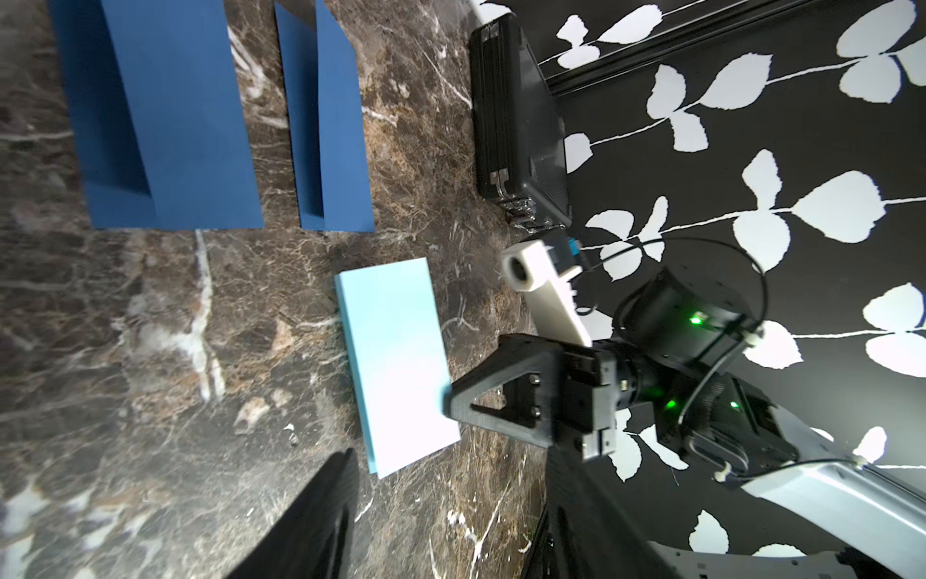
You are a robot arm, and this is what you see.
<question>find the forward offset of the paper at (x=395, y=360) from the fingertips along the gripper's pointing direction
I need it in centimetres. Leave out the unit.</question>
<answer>8.5</answer>
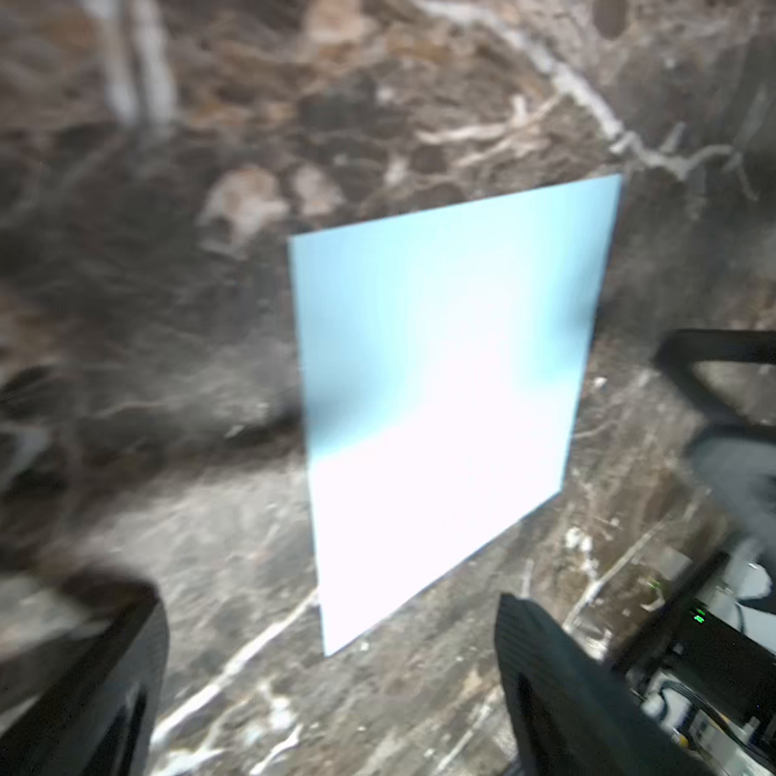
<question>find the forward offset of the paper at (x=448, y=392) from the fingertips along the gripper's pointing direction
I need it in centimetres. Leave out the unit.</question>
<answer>4.8</answer>
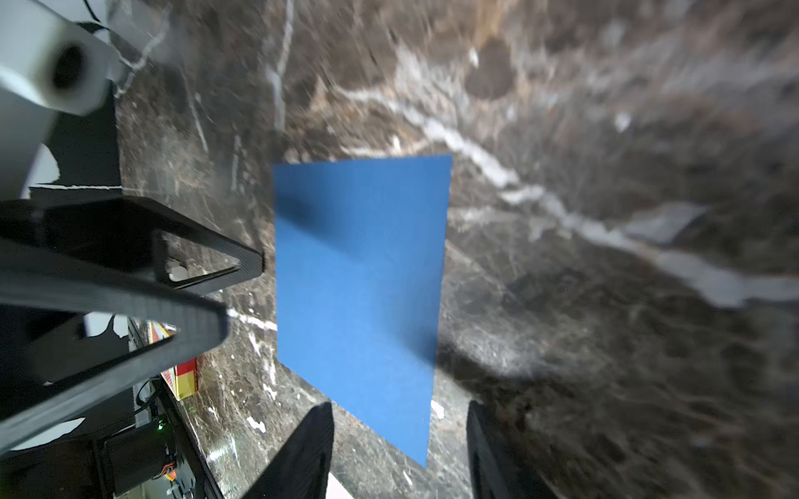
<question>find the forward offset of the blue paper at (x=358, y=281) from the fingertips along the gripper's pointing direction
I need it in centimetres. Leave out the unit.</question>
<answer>5.1</answer>
